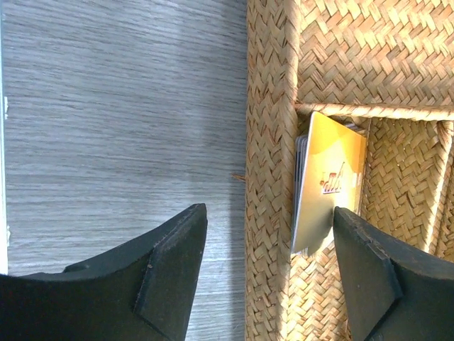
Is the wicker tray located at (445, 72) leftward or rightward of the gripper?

Pretty sure it's right.

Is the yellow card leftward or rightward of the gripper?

Pretty sure it's right.

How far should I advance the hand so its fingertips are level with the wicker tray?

About 3.4 in, forward only.

